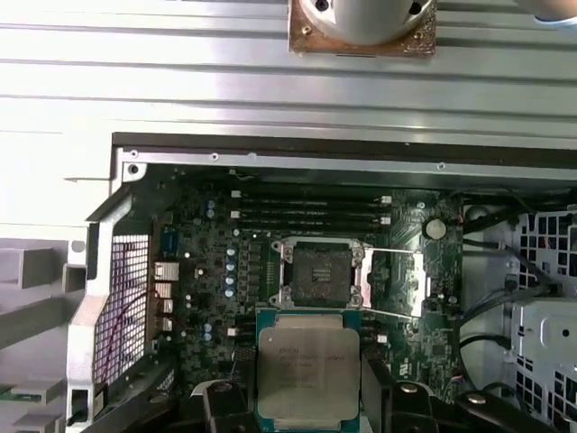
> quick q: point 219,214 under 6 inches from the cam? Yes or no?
no
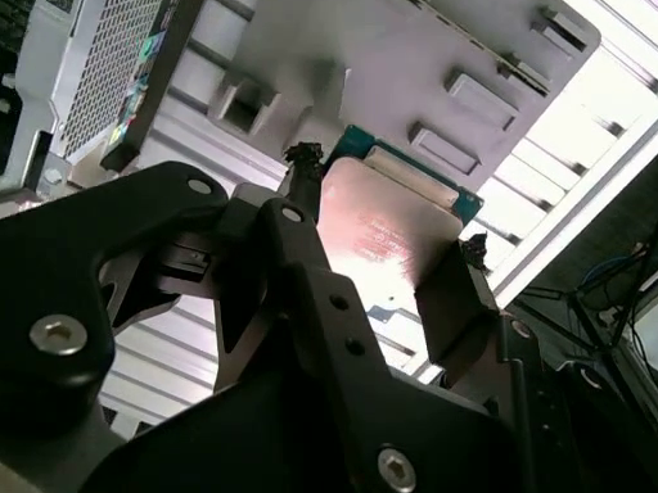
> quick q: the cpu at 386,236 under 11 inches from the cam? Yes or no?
yes
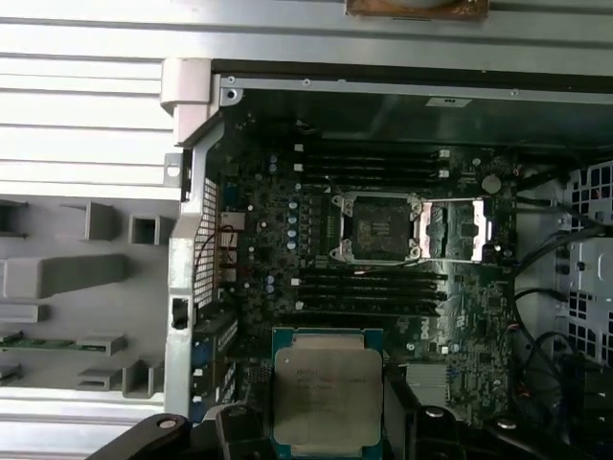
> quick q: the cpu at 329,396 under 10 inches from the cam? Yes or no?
yes
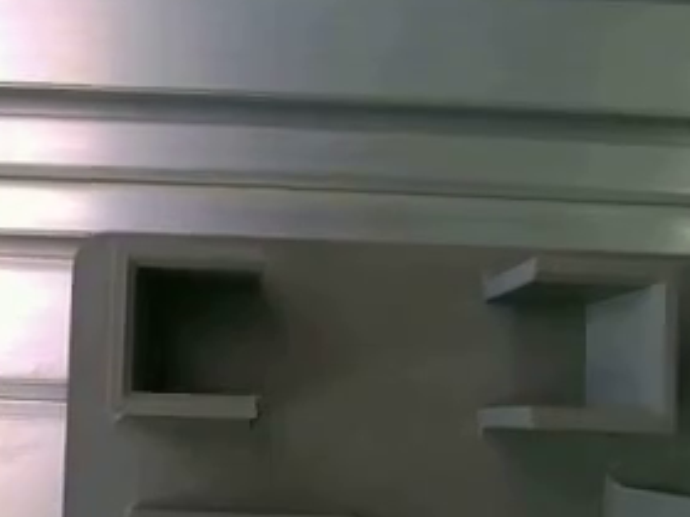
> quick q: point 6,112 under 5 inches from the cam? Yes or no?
no
